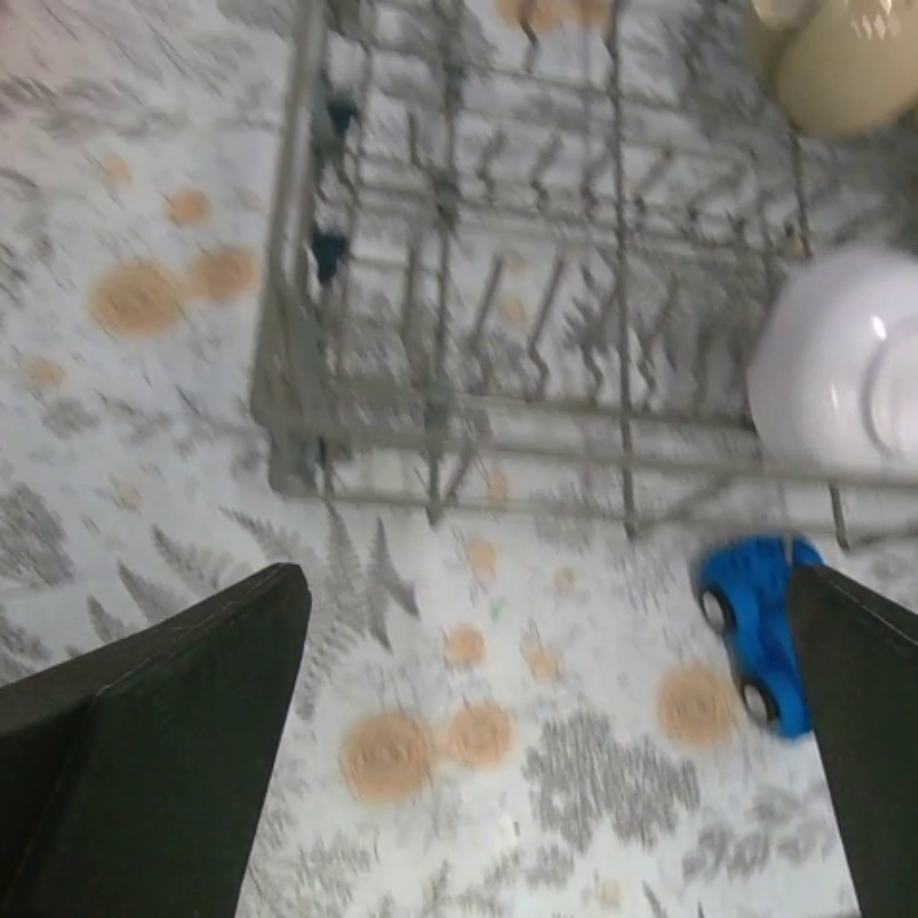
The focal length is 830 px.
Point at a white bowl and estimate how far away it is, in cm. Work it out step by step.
Pixel: (867, 373)
Edge pixels: (852, 470), (889, 251)
Apparent size = sqrt((889 - 852)^2 + (470 - 251)^2) = 222 px
Physical size ≈ 9.3 cm
Distance from the camera = focal length * physical size / apparent size = 830 * 9.3 / 222 = 34.8 cm
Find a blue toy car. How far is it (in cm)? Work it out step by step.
Pixel: (743, 574)
Edge pixels: (749, 713), (761, 536)
Apparent size = sqrt((761 - 749)^2 + (713 - 536)^2) = 177 px
Physical size ≈ 8.7 cm
Distance from the camera = focal length * physical size / apparent size = 830 * 8.7 / 177 = 40.8 cm
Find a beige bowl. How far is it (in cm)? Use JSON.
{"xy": [850, 62], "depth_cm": 38.8}
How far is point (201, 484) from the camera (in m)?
0.36
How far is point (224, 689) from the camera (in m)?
0.11
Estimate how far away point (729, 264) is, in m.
0.48
